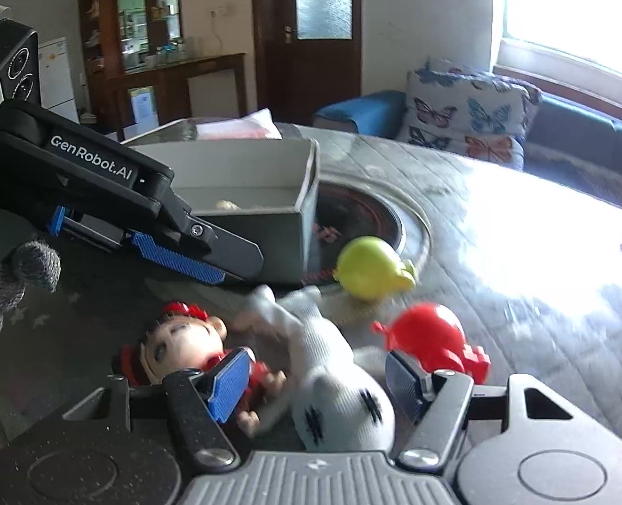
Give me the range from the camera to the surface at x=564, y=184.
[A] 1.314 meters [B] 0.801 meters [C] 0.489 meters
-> A
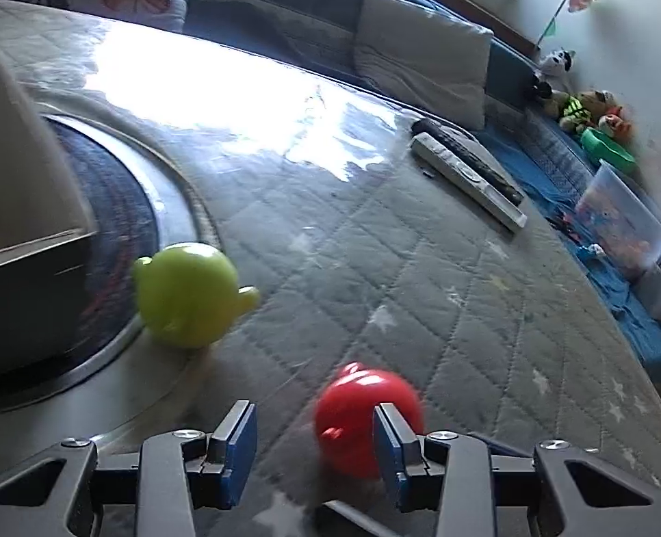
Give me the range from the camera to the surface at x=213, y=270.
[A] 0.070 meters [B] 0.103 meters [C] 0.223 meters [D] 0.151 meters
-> C
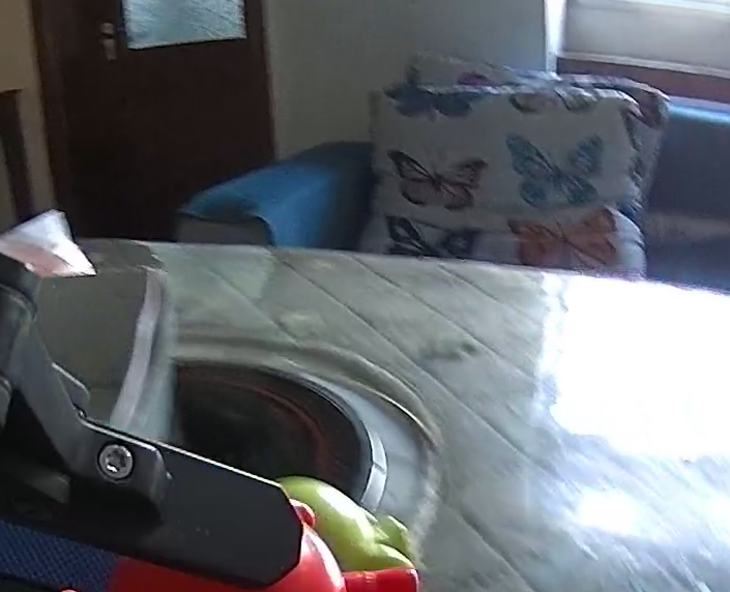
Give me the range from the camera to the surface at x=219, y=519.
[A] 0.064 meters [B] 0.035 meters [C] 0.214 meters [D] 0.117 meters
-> D
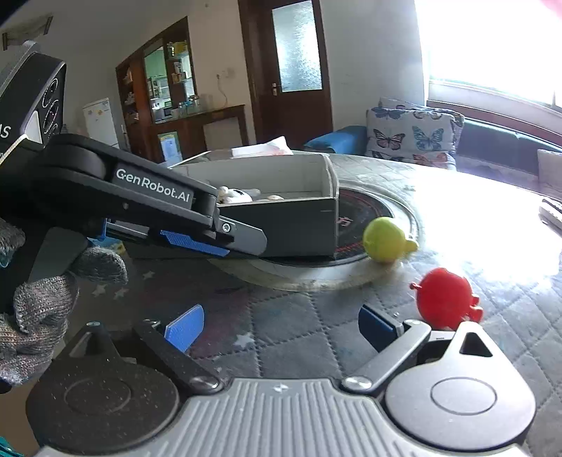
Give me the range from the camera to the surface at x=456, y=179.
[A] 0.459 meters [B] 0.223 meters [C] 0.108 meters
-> A
